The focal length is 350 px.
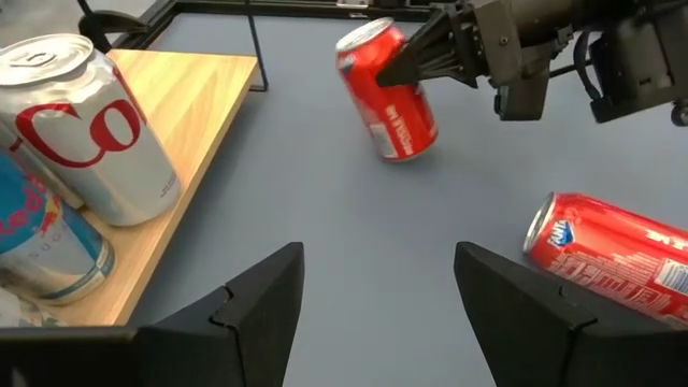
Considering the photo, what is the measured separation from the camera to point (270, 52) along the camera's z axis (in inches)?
19.70

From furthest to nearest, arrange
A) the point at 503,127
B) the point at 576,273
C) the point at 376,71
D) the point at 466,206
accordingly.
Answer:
1. the point at 503,127
2. the point at 466,206
3. the point at 376,71
4. the point at 576,273

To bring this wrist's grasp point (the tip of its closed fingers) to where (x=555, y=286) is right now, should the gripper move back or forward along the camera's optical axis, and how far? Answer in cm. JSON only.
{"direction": "back", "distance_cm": 3.6}

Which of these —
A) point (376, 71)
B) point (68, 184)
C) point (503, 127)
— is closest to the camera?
point (68, 184)

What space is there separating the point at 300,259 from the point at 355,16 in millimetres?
548

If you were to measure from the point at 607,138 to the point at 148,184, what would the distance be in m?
0.451

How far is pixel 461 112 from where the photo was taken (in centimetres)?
41.0

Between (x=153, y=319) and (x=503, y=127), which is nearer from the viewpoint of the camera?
(x=153, y=319)

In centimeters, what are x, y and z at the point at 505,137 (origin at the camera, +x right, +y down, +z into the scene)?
(17.5, -6.6, 38.2)

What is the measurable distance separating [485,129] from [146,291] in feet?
1.211

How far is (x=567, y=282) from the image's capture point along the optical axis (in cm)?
27.3

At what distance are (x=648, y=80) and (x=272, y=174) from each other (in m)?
0.300

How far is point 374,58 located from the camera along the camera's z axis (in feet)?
0.916

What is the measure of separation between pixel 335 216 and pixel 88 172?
18.7 centimetres

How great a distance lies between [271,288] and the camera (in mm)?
74

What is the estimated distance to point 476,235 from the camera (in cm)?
30.4

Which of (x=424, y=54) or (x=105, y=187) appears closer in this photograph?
(x=105, y=187)

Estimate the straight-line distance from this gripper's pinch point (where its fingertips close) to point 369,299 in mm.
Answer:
173

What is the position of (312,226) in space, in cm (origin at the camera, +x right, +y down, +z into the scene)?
(-3.1, 2.7, 31.5)

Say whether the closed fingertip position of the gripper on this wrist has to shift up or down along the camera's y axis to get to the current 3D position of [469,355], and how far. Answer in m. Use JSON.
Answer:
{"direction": "down", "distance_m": 0.093}

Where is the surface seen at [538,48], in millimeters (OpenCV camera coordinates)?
(130, -100, 234)

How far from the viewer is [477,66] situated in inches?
9.44

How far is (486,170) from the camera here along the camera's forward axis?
1.157 ft

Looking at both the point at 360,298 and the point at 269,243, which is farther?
the point at 269,243

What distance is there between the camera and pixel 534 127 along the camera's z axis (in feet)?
1.282

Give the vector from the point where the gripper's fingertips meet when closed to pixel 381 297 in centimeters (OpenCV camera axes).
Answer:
(1.6, 5.9, 16.2)

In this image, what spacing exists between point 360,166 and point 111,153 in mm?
217
